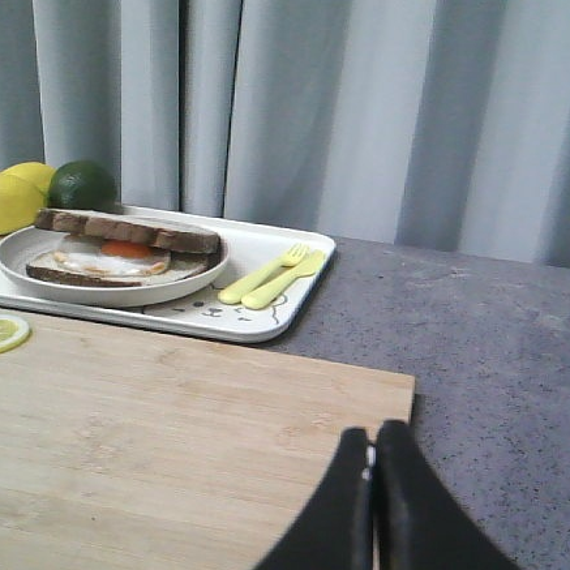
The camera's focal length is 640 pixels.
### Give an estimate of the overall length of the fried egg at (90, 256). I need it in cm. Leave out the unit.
9.8

